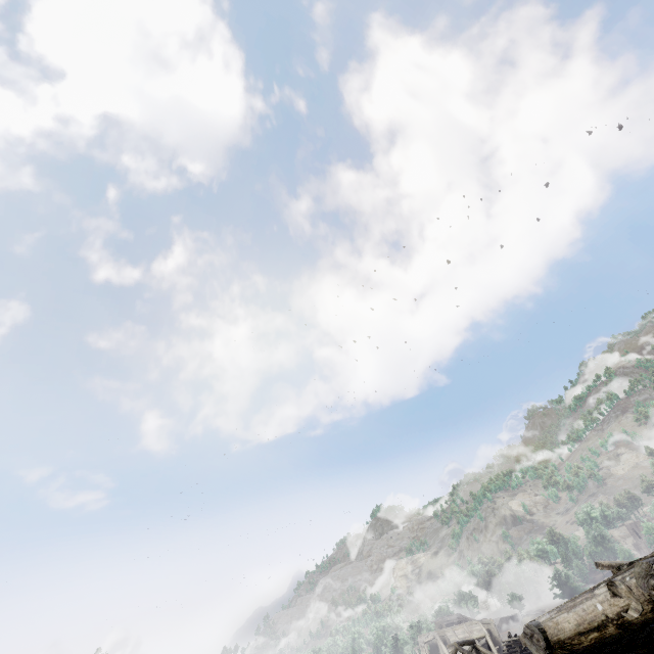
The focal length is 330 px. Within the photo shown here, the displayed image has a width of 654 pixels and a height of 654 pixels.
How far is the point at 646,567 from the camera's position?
10.6 ft

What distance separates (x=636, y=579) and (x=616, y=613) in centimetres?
62

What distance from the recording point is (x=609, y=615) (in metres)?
3.60

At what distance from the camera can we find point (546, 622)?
13.6ft

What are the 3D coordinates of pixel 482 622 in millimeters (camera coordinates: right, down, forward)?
(24811, 47100, 52062)

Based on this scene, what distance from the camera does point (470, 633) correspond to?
4991 centimetres

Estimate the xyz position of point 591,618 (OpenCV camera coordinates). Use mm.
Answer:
(3014, 3328, 3730)

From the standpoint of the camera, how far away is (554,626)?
406 cm

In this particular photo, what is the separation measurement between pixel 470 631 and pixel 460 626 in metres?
1.57

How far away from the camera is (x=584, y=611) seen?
3814 millimetres

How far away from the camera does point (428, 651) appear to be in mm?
50312

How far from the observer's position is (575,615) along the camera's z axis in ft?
12.7

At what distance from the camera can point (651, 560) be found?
10.7 feet

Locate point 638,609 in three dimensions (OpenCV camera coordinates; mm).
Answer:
(3230, 2933, 3395)
